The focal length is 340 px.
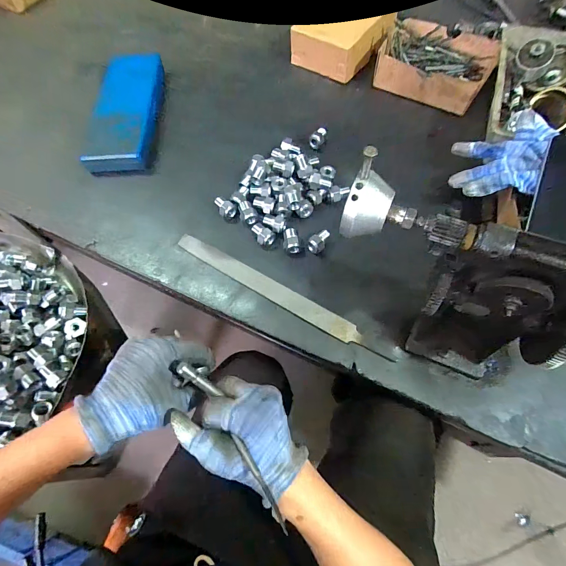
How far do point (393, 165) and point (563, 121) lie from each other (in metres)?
0.23

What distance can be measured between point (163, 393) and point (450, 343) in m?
0.30

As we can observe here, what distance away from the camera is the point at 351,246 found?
446 millimetres

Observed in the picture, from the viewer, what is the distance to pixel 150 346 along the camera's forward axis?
0.29 meters

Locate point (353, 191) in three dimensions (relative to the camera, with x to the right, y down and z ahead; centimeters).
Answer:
(5.2, -6.6, 24.5)

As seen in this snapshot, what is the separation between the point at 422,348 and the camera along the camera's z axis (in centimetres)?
37.0

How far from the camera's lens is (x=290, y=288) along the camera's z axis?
420 mm

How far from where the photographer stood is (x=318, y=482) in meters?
0.32

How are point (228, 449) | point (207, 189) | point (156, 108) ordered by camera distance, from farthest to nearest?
point (156, 108) > point (207, 189) > point (228, 449)

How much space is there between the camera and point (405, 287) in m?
0.40

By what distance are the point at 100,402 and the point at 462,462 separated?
844 millimetres

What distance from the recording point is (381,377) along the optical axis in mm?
365

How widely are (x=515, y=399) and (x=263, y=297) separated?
29.2 cm

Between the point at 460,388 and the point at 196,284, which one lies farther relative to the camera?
the point at 196,284

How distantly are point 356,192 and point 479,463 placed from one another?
85.1cm

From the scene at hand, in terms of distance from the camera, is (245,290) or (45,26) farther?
(45,26)

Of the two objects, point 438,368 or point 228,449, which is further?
point 438,368

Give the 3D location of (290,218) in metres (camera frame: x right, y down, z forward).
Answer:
(0.011, -0.086, 0.452)

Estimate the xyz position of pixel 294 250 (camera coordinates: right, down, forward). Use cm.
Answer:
(1.4, -4.2, 42.5)

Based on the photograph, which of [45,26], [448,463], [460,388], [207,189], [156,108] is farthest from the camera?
[448,463]

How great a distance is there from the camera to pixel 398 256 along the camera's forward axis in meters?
0.43

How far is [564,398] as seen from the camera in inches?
13.78

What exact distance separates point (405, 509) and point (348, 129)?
0.57m
